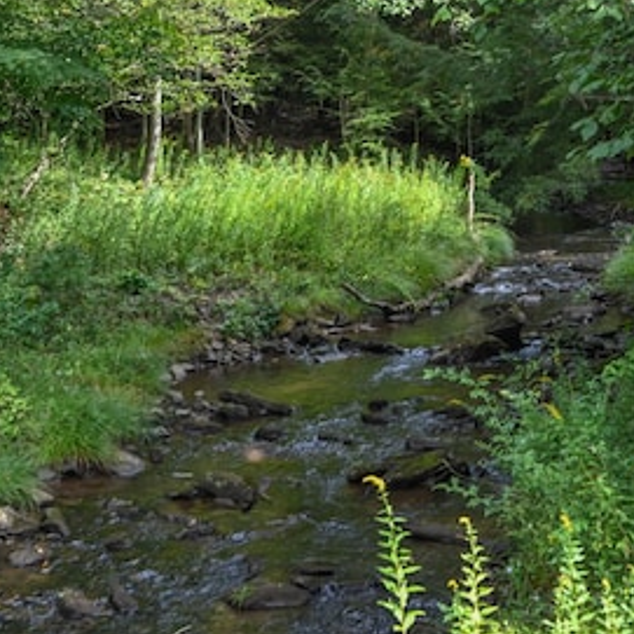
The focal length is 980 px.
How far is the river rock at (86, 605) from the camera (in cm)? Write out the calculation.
Endpoints: (56, 602), (108, 606)
Actual size ≈ 30.7 cm
Size in the image = √((108 − 56)² + (606 − 602)²) = 52 px
Distance = focal length × actual size / size in the image = 980 × 30.7 / 52 = 578.6 cm
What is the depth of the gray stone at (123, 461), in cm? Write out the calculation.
Endpoints: (110, 454), (143, 472)
Actual size ≈ 31.3 cm
Size in the image = √((143 − 110)² + (472 − 454)²) = 38 px
Distance = focal length × actual size / size in the image = 980 × 31.3 / 38 = 807.2 cm
